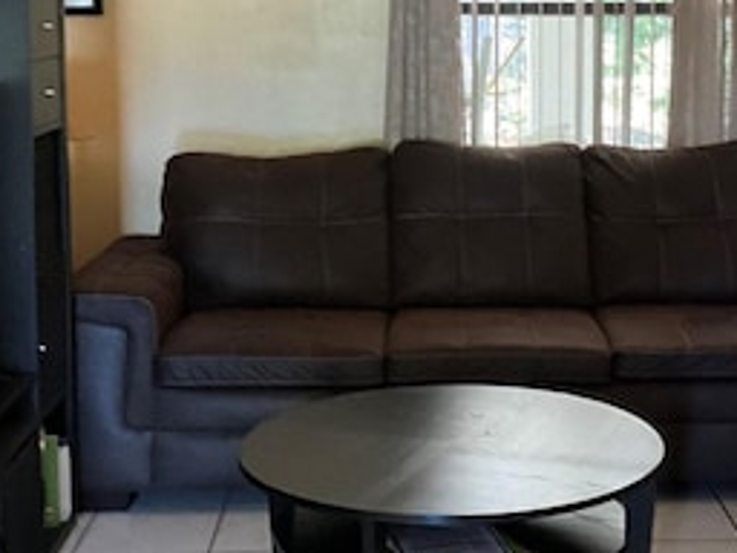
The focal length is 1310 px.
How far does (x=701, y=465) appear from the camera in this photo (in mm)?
3574

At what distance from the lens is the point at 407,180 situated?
4.09 meters

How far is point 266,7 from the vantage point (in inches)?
169

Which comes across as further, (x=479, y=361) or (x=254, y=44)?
(x=254, y=44)

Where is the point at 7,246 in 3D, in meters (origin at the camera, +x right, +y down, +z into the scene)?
(-0.85, -0.08, 3.24)

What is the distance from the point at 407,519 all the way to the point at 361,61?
2.21 metres

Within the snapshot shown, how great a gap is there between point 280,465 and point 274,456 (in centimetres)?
5

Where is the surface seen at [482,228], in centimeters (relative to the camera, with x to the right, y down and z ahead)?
(35, -15, 403)

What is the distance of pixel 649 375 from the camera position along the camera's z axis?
3535 mm

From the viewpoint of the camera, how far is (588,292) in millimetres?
3987

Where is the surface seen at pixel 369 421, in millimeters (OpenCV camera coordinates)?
(8, 312, 2927)

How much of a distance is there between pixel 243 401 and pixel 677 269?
136 centimetres

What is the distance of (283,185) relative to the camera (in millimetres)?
4072

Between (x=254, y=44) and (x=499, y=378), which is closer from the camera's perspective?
(x=499, y=378)

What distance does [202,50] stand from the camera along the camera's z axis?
4328mm

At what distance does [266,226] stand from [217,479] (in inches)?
31.2

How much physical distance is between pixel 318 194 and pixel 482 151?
0.53m

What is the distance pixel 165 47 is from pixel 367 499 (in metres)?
2.26

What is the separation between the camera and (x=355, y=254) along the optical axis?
4.01 metres

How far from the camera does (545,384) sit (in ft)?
11.6

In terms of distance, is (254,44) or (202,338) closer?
(202,338)
